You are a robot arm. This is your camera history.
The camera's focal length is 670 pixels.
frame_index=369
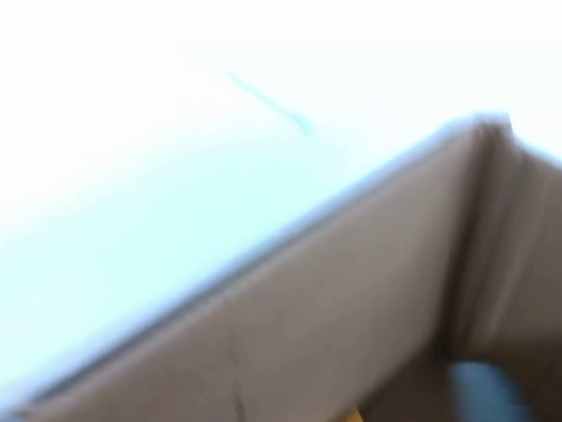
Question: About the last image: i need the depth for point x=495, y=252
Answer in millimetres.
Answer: 383 mm

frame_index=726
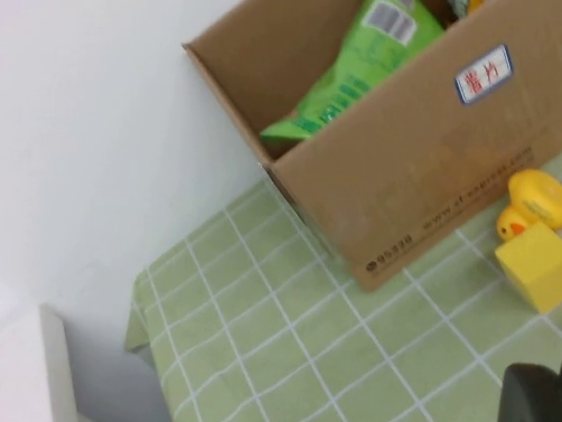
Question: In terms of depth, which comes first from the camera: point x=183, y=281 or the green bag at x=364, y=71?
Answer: The green bag at x=364, y=71

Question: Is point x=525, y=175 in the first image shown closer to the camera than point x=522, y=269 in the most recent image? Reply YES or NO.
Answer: YES

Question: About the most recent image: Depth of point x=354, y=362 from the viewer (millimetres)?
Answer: 490 mm

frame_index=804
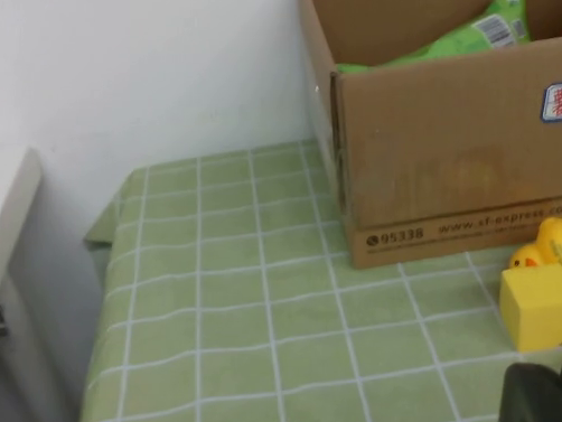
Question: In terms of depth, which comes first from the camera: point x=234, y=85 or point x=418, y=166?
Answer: Point x=418, y=166

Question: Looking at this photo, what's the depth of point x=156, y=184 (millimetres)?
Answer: 634 mm

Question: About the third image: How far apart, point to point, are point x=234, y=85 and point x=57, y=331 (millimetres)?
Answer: 370 mm

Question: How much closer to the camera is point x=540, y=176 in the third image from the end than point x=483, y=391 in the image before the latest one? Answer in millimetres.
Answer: 86 mm

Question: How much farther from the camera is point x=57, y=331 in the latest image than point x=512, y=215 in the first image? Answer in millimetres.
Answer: 420 mm

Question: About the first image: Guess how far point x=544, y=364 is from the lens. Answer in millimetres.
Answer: 386 mm

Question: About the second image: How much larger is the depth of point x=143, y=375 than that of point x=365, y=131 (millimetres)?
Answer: 362 mm

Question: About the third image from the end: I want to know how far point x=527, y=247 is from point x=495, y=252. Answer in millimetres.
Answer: 21 mm

